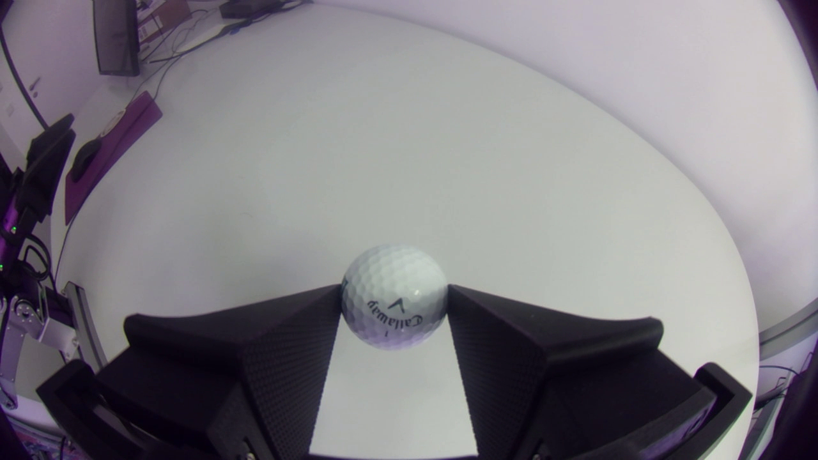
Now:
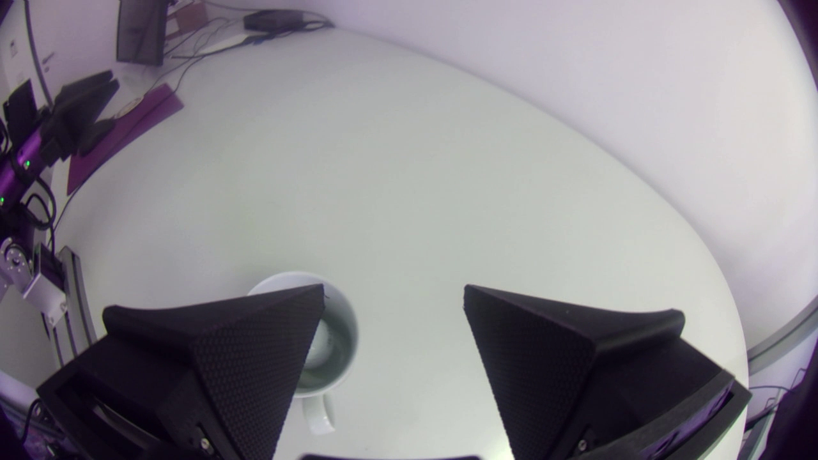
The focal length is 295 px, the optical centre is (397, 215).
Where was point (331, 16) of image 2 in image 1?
out of view
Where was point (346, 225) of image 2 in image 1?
[325, 228]
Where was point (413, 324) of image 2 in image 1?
hidden
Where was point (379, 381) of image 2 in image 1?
[365, 394]
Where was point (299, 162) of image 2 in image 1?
[276, 162]
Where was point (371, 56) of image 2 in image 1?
[352, 29]
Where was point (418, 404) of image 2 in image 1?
[406, 415]
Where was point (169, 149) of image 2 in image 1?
[153, 163]
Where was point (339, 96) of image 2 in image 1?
[317, 79]
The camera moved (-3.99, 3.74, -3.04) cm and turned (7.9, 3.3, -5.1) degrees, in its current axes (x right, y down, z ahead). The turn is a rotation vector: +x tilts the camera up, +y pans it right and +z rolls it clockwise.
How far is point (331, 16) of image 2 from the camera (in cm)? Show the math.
In image 1: out of view, so can't triangulate
Estimated depth ≈ 78.8 cm
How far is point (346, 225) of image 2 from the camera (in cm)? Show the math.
In image 1: (325, 228)
Lens distortion: small
Without the rotation = (325, 228) rotated by (-7.9, -3.3, 5.1) degrees = (303, 262)
Parallax in x = 303 - 346 = -43 px
Pixels from centre = 303 - 397 = -94 px
Depth = (focal length · move right - pixels from centre · move ahead) / parallax = (295 · (-3.99) - (-94) · (-3.04)) / (-43) = (-1177.05 - 285.76) / (-43) = -1462.81 / (-43) = 34.0 cm
